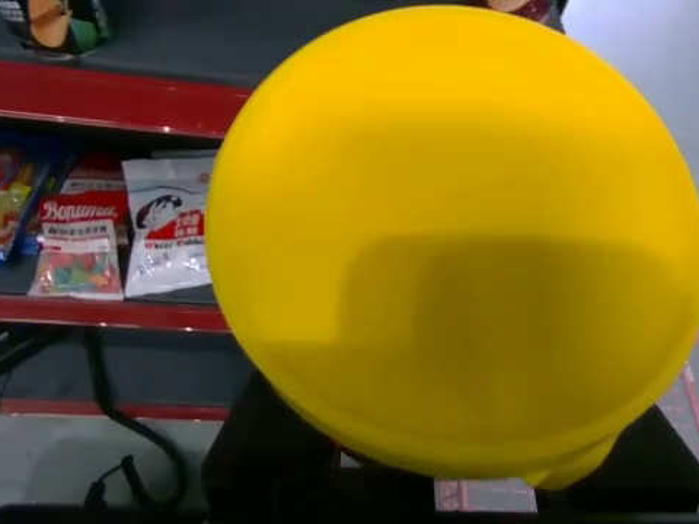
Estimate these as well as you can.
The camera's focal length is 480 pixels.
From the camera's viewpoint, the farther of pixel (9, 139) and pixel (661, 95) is pixel (661, 95).
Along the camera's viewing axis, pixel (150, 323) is 75.5 centimetres out.
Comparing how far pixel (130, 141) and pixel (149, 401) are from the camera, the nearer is pixel (130, 141).
